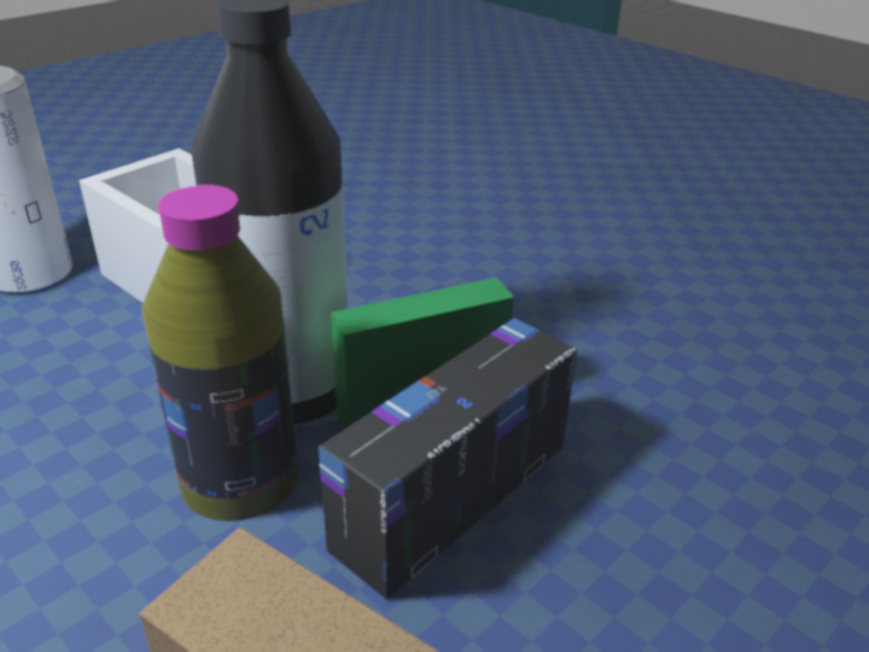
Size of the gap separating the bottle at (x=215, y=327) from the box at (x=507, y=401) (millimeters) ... 37
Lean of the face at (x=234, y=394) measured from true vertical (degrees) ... 0
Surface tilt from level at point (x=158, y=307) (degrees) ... 62
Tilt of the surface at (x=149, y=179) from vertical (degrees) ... 0
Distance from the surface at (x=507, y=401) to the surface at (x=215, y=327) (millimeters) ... 126
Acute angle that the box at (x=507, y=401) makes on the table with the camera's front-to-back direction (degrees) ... 41
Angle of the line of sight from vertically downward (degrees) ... 55
